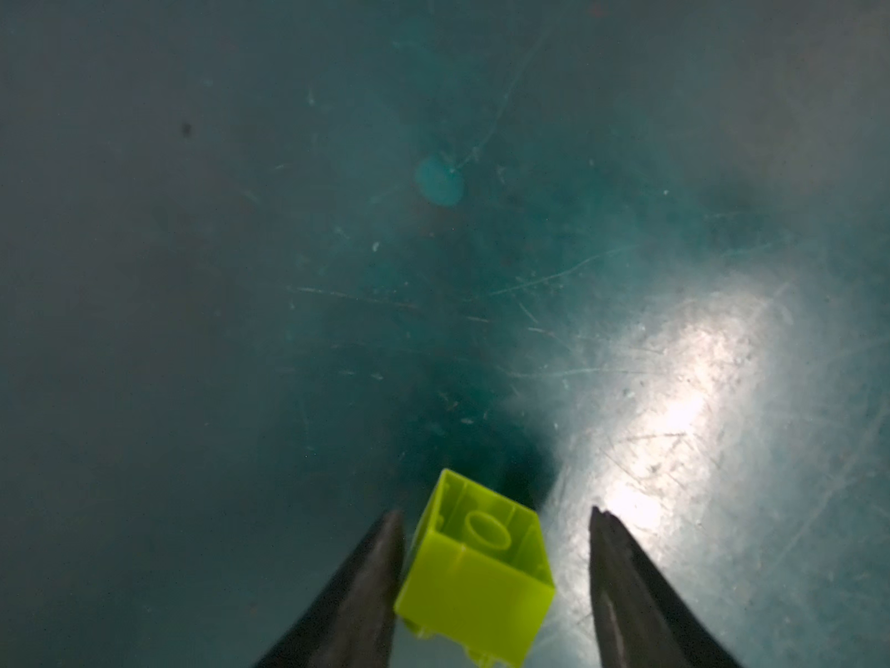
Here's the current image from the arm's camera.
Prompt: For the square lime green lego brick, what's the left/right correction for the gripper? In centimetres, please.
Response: Left: 0.5 cm.

